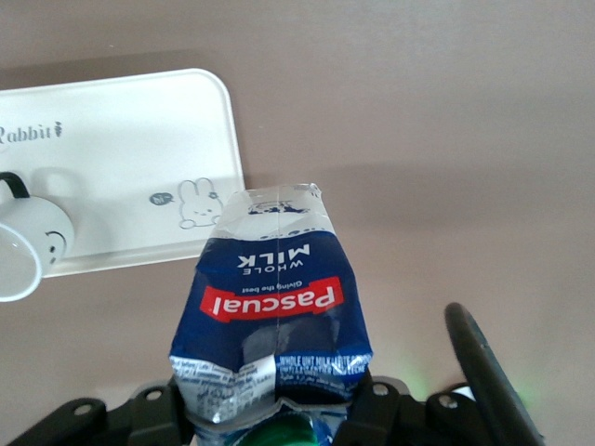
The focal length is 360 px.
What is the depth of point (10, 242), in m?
0.405
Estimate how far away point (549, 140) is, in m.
0.455
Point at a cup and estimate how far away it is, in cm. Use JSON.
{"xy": [35, 228], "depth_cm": 37.5}
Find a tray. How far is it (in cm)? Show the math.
Pixel: (135, 153)
Opposite edges: (25, 183), (239, 157)
Span in the image = √((239 - 25)² + (183 - 157)²) = 216 px
Physical span ≈ 25.1 cm
Depth = focal length × physical span / span in the image = 360 × 25.1 / 216 = 41.8 cm
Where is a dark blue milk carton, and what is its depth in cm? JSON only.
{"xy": [271, 329], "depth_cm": 12.5}
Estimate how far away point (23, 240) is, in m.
0.354
